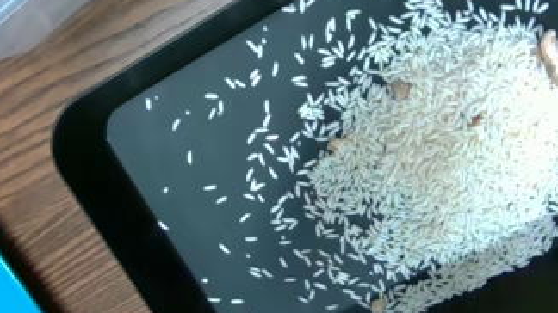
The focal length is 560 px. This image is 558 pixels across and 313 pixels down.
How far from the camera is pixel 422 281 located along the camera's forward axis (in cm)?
28.7

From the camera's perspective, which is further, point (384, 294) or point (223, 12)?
point (384, 294)

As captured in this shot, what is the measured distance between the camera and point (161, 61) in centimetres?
26.3

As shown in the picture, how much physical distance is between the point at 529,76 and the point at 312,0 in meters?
0.106

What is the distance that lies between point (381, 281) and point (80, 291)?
16.4 cm

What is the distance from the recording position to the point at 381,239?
11.14 inches

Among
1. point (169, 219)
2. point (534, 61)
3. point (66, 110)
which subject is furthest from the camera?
point (169, 219)

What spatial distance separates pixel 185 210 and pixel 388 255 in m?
0.106

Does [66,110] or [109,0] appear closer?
[66,110]

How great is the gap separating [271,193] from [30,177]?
128mm

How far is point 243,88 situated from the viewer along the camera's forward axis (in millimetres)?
270

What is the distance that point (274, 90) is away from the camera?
270mm

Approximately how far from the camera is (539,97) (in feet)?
0.869

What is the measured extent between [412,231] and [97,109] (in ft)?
0.545

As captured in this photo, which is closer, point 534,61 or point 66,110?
point 66,110

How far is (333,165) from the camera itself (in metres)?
0.276

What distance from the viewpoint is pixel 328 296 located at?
0.957 feet

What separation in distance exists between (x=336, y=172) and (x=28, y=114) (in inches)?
6.28

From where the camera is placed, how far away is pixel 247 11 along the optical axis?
0.841 ft

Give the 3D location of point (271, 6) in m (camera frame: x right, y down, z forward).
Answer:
(-0.004, -0.068, 0.259)

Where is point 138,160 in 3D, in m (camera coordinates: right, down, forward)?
(-0.071, 0.002, 0.280)

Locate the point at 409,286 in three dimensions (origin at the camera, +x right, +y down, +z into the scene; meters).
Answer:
(0.067, 0.067, 0.288)

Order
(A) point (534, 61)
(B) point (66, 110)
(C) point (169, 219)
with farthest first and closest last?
(C) point (169, 219), (A) point (534, 61), (B) point (66, 110)
